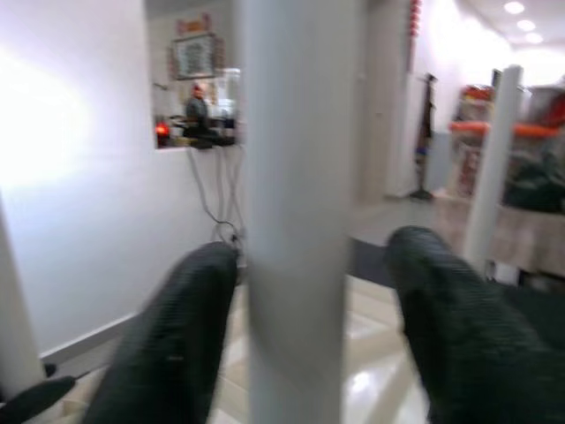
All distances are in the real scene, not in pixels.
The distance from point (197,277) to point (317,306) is 3.2 centimetres.
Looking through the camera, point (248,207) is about 9.3 centimetres away.
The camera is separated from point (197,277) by 7.7 centimetres.
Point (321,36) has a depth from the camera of 7.7 centimetres.
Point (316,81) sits 7.8 centimetres from the camera.
